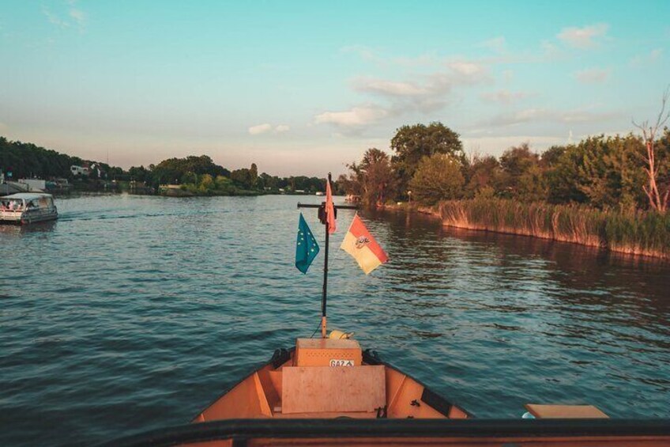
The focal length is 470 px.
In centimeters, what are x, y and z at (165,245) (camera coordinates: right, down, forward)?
(-1267, 165, 3509)

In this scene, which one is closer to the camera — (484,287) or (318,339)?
(318,339)

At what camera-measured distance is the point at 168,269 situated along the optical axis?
26.0 metres

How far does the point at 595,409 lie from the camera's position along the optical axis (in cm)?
476

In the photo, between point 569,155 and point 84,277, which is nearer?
point 84,277

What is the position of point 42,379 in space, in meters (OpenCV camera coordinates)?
(-6.89, 3.66, 11.05)

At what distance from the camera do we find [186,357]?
42.0 feet

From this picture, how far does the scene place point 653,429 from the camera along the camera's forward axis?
2.98 meters

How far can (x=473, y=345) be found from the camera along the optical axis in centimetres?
1498

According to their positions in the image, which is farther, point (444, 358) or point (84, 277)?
point (84, 277)

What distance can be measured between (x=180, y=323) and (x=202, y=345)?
8.05 feet

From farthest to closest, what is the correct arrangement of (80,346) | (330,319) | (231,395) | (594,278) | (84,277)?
1. (594,278)
2. (84,277)
3. (330,319)
4. (80,346)
5. (231,395)

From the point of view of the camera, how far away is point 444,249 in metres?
37.9

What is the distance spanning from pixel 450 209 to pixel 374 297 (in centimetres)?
3945

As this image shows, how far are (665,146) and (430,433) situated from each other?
54238 millimetres

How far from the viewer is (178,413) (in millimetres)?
9641

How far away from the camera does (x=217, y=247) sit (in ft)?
118

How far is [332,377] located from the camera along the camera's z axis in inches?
322

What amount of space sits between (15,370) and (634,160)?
52813 mm

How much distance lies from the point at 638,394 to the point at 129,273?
866 inches

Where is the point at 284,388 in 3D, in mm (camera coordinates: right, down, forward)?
(-870, 2821, 8016)

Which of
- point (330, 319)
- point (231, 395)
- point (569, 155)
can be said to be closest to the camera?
point (231, 395)

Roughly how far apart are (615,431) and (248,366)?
10535 mm
